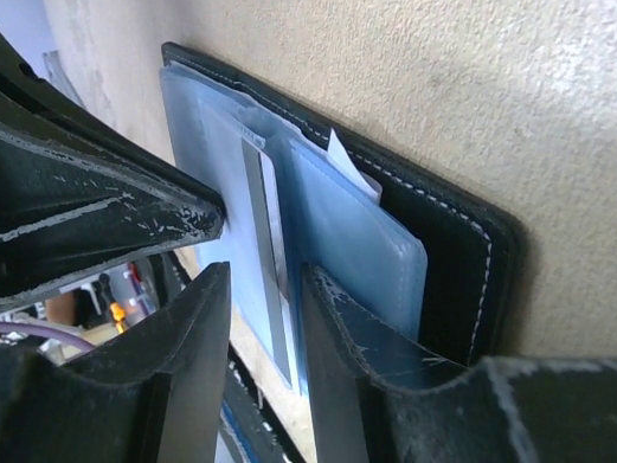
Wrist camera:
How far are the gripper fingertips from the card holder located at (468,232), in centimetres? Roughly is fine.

Around 7 cm, I'd say.

